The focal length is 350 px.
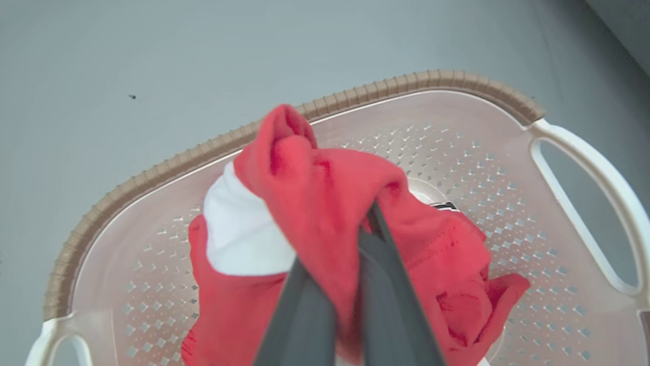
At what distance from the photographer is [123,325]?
219mm

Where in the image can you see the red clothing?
(314,183)

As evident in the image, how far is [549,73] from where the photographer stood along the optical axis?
365 millimetres

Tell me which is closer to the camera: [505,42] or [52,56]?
[505,42]

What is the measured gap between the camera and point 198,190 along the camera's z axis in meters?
0.22

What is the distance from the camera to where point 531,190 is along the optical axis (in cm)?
21.0

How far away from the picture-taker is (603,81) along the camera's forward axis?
1.169 ft

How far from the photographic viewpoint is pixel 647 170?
1.065 feet

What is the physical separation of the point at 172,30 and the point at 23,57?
0.18 meters

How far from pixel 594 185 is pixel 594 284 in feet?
0.63

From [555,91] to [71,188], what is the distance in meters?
0.53

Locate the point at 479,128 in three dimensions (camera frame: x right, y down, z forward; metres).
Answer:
(0.102, -0.036, 0.217)

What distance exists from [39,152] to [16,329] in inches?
6.95

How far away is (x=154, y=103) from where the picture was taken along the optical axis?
38.8 cm

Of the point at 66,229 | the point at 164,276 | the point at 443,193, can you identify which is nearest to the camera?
the point at 164,276

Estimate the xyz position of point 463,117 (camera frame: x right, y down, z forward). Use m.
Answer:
(0.092, -0.043, 0.217)

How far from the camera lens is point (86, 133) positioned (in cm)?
38.3

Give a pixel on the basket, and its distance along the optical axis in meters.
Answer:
(399, 86), 0.199 meters

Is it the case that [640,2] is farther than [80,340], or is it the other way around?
[640,2]
